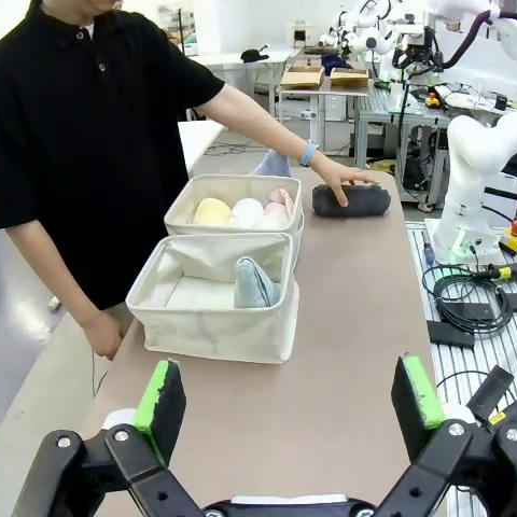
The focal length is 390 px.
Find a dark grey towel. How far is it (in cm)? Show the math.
Pixel: (369, 201)
Endpoints: (312, 201), (390, 201)
Apparent size = 390 − 312 = 78 px
Actual size ≈ 21.0 cm
Depth = focal length × actual size ÷ apparent size = 390 × 21.0 ÷ 78 = 105.0 cm
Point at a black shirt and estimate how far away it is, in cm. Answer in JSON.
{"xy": [78, 145], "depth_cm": 65.0}
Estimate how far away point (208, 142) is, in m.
1.525
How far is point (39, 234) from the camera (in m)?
0.654
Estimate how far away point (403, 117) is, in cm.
213.1
